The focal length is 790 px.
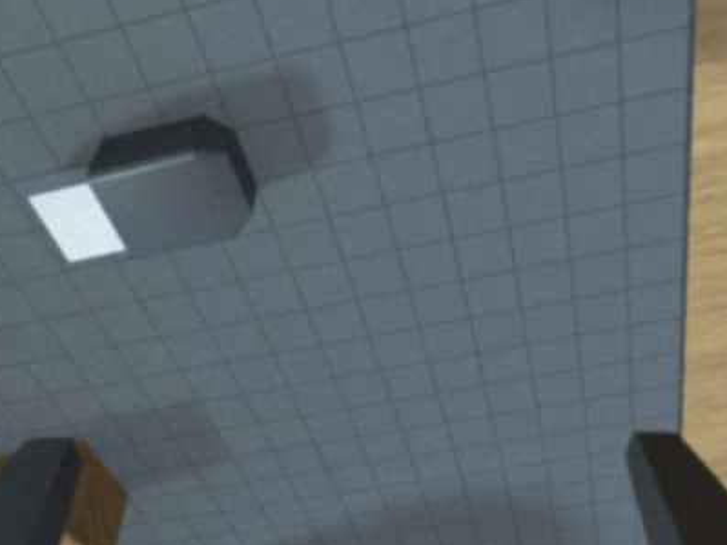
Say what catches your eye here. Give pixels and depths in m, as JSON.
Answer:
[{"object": "plug", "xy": [152, 192], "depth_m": 0.177}]

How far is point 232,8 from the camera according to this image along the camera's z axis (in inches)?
6.64

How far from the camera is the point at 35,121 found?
0.19m

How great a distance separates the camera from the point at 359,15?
6.69 inches

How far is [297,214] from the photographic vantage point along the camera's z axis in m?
0.20

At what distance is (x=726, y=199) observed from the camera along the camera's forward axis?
110.1 cm

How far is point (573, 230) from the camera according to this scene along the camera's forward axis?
207 mm

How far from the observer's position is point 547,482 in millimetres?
279

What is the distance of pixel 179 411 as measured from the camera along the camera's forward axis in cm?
25.3
